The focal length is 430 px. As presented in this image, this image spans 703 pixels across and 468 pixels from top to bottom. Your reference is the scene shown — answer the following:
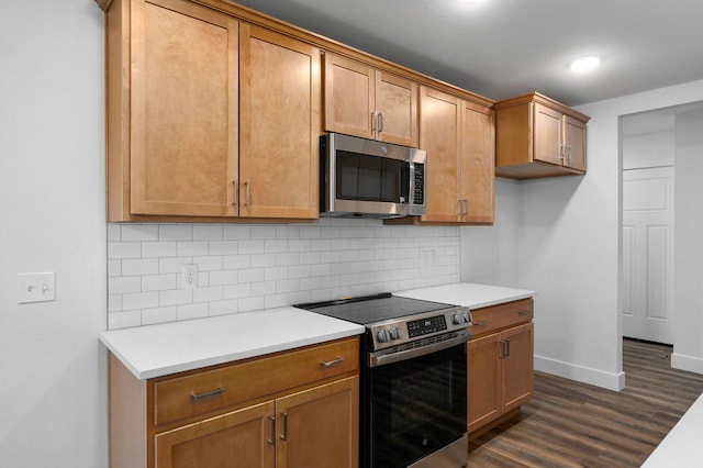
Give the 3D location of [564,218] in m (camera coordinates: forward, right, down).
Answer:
(3.98, 1.96, -0.15)

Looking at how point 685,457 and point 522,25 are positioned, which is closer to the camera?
point 685,457

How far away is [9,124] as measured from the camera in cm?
170

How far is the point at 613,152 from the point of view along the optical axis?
3646 mm

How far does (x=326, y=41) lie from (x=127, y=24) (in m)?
0.96

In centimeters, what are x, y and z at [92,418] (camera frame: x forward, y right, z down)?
(189, -113, 80)

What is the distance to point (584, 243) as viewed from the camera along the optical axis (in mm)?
3842

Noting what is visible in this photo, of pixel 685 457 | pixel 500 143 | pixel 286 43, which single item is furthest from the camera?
pixel 500 143

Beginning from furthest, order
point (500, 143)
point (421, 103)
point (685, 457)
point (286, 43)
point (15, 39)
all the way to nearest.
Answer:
point (500, 143) > point (421, 103) > point (286, 43) > point (15, 39) > point (685, 457)

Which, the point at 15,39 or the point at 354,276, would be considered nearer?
the point at 15,39

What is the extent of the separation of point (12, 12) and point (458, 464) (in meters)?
3.04

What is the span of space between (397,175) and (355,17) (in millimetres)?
889

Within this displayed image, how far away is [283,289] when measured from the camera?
2506 mm

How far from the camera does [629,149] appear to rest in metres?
5.25

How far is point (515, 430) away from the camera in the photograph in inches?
116

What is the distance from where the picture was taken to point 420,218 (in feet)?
9.23

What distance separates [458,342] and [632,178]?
416 cm

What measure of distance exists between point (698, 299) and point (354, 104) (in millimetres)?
3970

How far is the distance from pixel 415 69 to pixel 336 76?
1.02 meters

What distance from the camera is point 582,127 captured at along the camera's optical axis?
3758 mm

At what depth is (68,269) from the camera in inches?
72.8

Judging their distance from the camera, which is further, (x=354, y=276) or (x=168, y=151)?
(x=354, y=276)

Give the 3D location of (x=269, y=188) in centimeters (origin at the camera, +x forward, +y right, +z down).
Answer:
(206, -39, -22)
